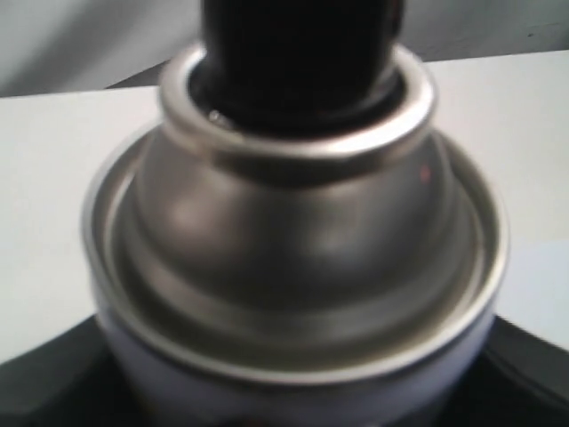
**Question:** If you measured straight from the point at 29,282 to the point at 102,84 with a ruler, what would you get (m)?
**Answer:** 0.546 meters

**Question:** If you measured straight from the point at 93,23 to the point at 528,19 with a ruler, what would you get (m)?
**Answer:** 0.771 meters

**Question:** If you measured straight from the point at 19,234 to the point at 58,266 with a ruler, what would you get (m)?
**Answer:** 0.052 meters

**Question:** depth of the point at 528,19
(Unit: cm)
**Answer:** 83.0 centimeters

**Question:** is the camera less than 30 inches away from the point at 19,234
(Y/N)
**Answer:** Y

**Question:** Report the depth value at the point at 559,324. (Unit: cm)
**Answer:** 27.2 centimeters

